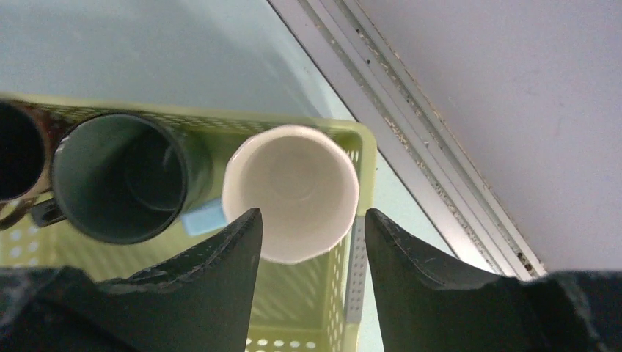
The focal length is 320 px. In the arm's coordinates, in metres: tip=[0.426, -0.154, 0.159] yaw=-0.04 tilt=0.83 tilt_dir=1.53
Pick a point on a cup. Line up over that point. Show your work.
Cup: at (290, 172)
Spot straight below the gripper: (313, 187)
Offset right in the picture ≈ -0.022 m
Offset up in the picture ≈ 0.013 m
Picture right, in the arm's axes = (cos(yaw), sin(yaw)) = (cos(-0.04), sin(-0.04)) = (0.999, -0.040)
Picture up, in the arm's axes = (-sin(yaw), cos(yaw)) = (0.040, 0.999)
Move = offset right × picture right + offset up × picture up = -0.022 × (0.999, -0.040) + 0.013 × (0.040, 0.999) = (-0.021, 0.014) m
Goal = tip + move = (0.426, -0.154) + (-0.021, 0.014) = (0.405, -0.140) m
Distance to move = √((-0.021)² + 0.014²) = 0.025 m
Lined up before the move (within 0.02 m)? 0.025 ≥ 0.02, so no
